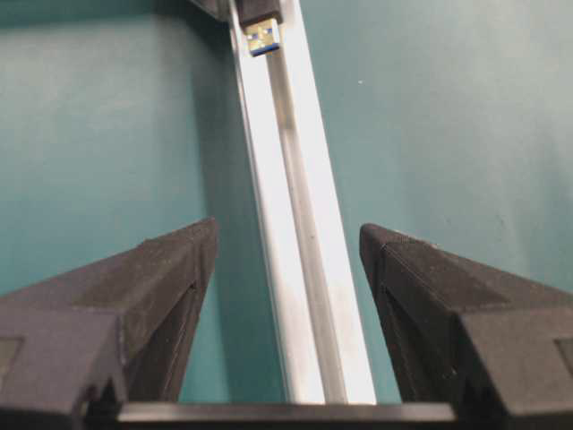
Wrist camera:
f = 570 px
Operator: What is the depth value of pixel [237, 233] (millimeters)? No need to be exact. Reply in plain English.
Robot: I'd estimate 242 mm.
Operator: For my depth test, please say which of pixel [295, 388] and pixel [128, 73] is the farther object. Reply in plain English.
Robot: Pixel [128, 73] is more distant.
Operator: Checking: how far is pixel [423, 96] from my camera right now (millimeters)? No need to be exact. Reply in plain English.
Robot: Approximately 270 mm.
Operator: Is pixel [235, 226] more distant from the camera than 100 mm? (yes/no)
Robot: Yes
